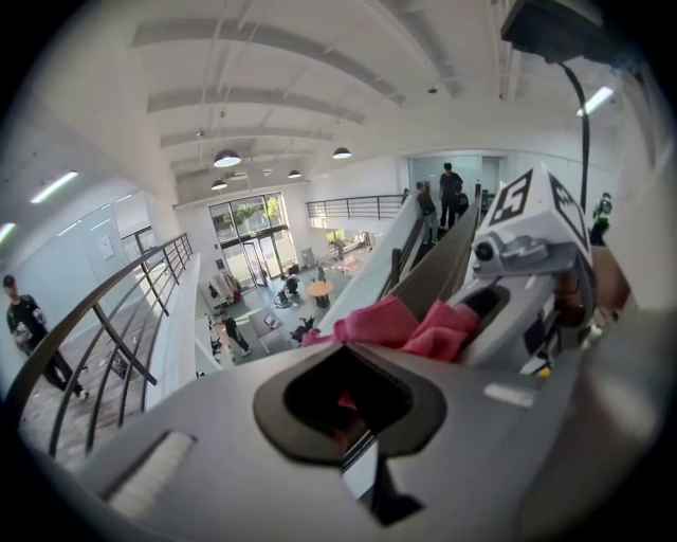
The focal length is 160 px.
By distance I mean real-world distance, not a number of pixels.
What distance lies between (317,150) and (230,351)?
7.986 m

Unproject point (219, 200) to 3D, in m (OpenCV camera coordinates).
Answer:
(-4.916, -2.575, 5.332)

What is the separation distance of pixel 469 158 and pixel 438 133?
185.8cm

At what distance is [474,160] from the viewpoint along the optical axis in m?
3.755

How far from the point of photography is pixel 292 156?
5723 mm

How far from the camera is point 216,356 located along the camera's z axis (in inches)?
102.85

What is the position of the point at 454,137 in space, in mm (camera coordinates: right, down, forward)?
(2902, -3227, 2878)

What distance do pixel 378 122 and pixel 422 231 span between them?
368.3 centimetres

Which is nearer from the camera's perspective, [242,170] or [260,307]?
[242,170]

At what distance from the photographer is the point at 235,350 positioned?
13.156ft

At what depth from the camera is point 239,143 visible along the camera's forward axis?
3816 mm

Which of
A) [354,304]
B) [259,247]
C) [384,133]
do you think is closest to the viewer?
[354,304]

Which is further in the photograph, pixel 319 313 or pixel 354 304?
pixel 319 313

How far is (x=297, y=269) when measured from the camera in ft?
27.028

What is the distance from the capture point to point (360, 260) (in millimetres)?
8326

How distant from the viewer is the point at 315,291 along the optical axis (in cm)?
551.5

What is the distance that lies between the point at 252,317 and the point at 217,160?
407.9 centimetres
